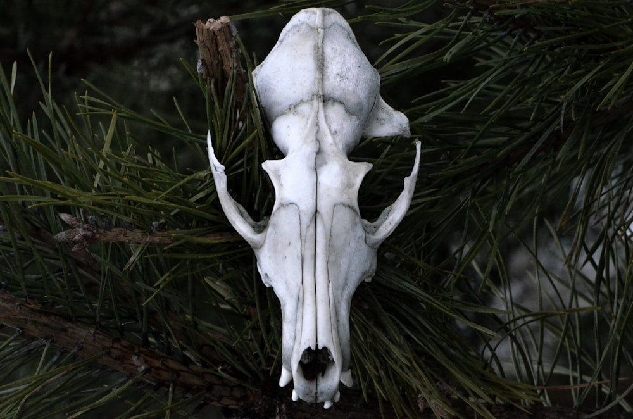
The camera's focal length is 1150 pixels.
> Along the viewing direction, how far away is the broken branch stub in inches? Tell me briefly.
The depth is 17.4 inches.
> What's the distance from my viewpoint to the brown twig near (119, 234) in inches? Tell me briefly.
Its depth is about 16.6 inches.
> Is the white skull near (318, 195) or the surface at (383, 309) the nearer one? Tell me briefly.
The white skull near (318, 195) is in front.
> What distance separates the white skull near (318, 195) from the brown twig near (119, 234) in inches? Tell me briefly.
~3.0 inches
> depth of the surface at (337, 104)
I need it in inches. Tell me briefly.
It's roughly 17.0 inches from the lens.
